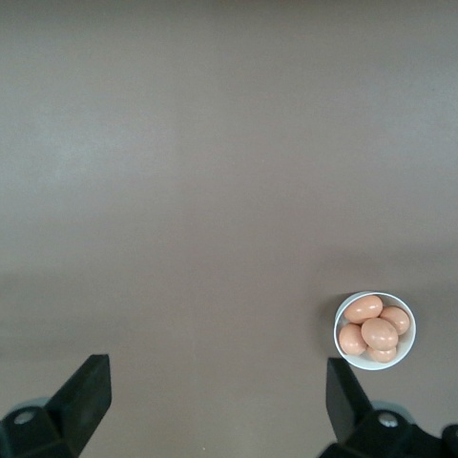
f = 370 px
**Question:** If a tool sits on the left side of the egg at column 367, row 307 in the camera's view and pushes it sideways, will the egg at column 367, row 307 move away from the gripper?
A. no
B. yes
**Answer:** B

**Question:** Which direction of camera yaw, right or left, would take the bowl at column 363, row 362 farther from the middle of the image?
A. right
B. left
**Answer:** B

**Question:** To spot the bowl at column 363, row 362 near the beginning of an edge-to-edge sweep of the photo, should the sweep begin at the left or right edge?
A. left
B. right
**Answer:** B

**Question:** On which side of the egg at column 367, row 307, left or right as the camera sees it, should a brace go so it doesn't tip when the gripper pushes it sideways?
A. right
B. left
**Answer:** A

